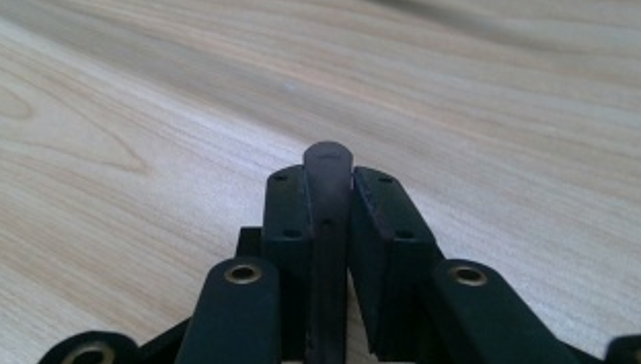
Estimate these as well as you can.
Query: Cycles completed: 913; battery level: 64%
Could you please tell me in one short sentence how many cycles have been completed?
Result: 913 cycles have been completed.
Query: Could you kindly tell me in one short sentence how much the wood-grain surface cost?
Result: I'm sorry, but the photo doesn't show what the surface cost, so I can't tell.
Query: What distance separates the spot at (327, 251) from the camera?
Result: 3.7 in
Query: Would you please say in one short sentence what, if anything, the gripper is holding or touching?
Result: There is a dark, round-ended strip between the gripper's jaws, though I can't tell for sure whether it is a held object or part of the gripper.
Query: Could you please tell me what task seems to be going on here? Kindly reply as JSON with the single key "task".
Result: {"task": "unclear; a dark gripper is positioned over a wood-grain surface"}
